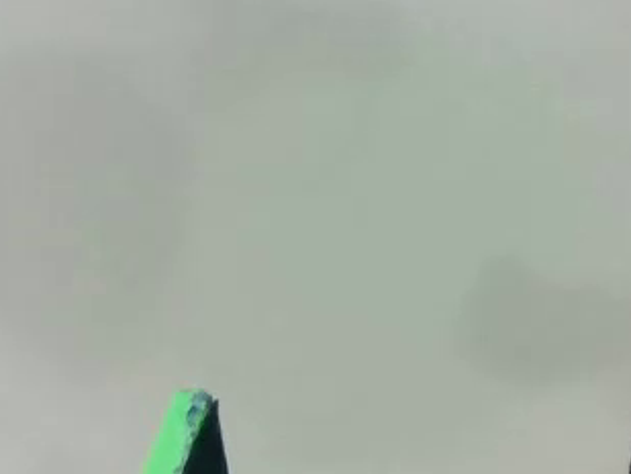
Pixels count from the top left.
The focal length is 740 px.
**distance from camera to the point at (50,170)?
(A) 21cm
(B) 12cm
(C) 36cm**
C

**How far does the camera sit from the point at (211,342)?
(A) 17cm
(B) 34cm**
B

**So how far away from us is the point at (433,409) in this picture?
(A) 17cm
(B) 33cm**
B

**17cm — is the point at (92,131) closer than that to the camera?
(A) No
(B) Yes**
A

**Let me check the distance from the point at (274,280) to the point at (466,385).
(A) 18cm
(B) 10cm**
B

